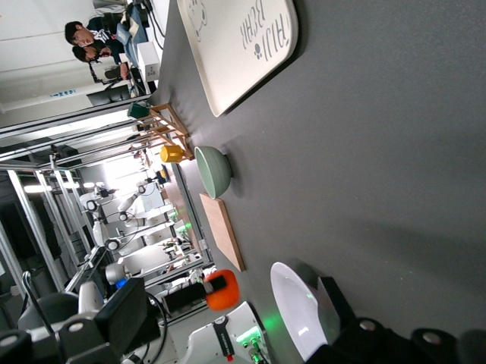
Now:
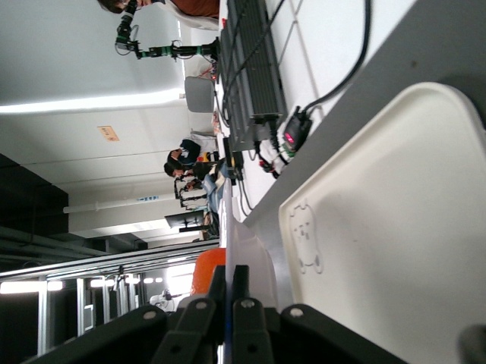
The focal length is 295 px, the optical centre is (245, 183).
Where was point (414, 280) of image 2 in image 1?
out of view
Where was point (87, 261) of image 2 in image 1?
[13, 128]
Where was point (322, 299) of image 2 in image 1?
[210, 44]
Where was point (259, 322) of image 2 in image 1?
on the gripper
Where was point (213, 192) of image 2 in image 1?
[128, 42]
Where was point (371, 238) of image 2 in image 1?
out of view
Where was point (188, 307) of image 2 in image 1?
on the gripper
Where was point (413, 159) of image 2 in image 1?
out of view
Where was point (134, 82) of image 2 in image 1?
out of view
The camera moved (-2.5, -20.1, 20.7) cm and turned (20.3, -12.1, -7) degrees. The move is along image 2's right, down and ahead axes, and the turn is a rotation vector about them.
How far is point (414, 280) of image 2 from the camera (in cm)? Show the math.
Match in image 1: out of view, so can't triangulate
Estimated depth ≈ 21.0 cm
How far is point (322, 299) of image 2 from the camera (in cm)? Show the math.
Match in image 1: (210, 44)
Lens distortion: small
Without the rotation = (210, 44) rotated by (-20.3, 12.1, 7) degrees = (283, 158)
Disparity in y = 158 − 299 = -141 px
Pixels from centre = 158 − 183 = -25 px
Depth = (focal length × move down − pixels from centre × move ahead) ÷ disparity = (295 × (-20.1) − (-25) × 20.7) ÷ (-141) = (-5929.5 − (-517.5)) ÷ (-141) = -5412 ÷ (-141) = 38.4 cm
